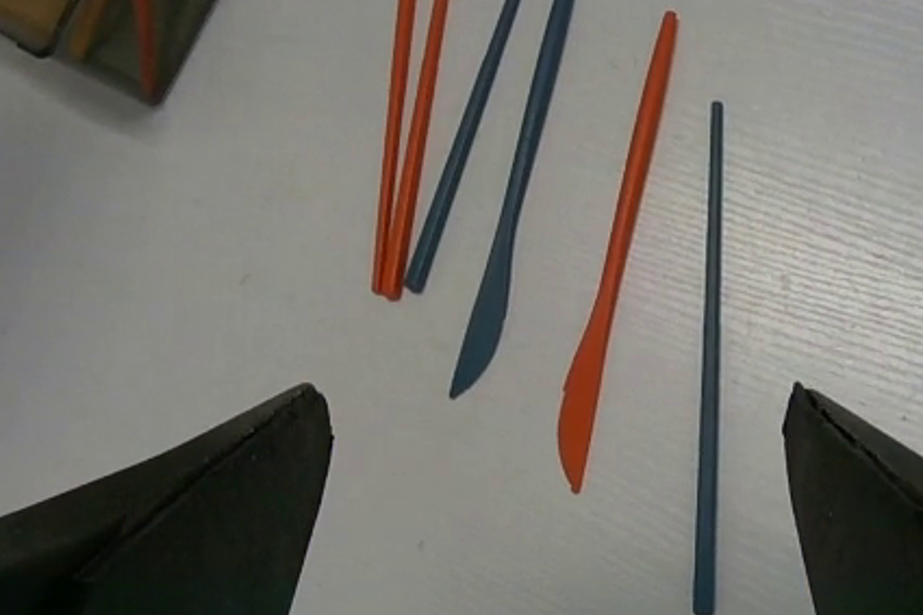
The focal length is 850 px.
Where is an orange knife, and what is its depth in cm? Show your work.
Pixel: (626, 227)
Edge pixels: (564, 474), (663, 17)
Apparent span = √((663 - 564)² + (474 - 17)²) = 468 px
True span ≈ 18.3 cm
Distance = focal length × true span / apparent span = 850 × 18.3 / 468 = 33.2 cm
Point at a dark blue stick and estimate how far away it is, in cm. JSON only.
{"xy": [485, 81], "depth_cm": 35.4}
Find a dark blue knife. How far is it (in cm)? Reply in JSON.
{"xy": [517, 172], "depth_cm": 34.3}
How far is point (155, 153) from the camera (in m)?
0.41
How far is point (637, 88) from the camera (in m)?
0.34
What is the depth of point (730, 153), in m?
0.32
